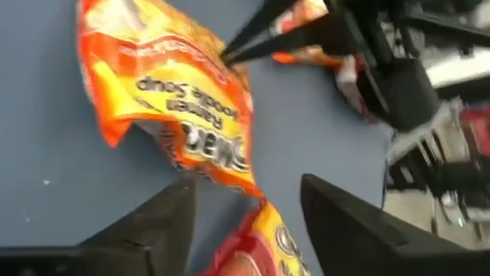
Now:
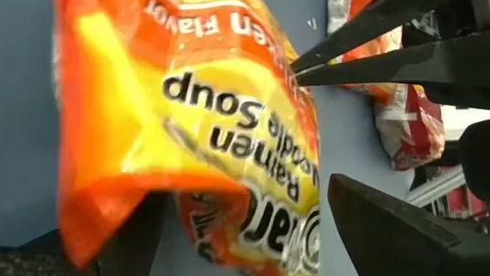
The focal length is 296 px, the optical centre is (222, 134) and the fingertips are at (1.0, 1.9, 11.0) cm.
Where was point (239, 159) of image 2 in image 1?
[180, 112]
